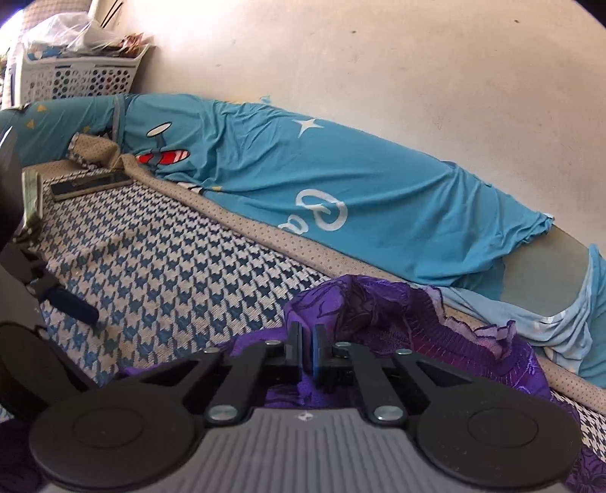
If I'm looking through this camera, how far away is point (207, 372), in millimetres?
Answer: 73 millimetres.
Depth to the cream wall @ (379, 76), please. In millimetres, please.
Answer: 369 millimetres.
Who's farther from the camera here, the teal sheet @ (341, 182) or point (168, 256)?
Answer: The teal sheet @ (341, 182).
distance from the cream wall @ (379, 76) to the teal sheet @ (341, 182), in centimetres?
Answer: 20.6 centimetres.
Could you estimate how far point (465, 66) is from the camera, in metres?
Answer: 0.298 metres.
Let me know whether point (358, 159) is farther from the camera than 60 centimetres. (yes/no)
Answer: No.
